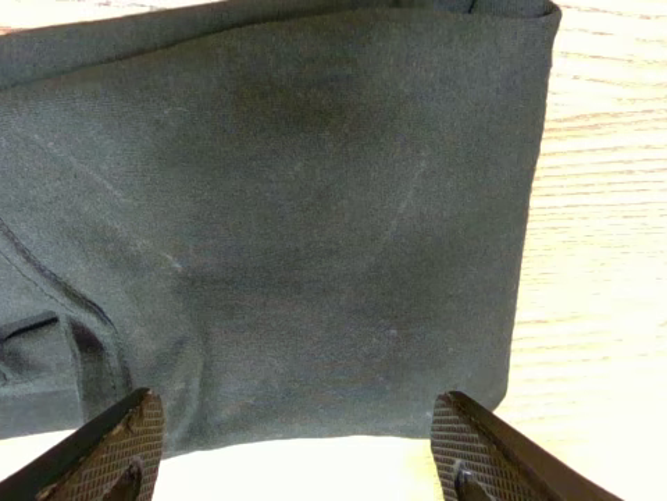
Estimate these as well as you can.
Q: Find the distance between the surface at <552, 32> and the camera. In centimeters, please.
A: That's 15 centimeters.
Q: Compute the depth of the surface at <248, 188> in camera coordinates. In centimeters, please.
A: It's roughly 16 centimeters from the lens.
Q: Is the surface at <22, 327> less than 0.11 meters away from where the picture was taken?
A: nope
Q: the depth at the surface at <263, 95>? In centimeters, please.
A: Roughly 14 centimeters.
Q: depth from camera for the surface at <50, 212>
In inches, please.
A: Somewhere near 6 inches.
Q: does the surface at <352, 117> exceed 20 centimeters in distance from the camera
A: nope
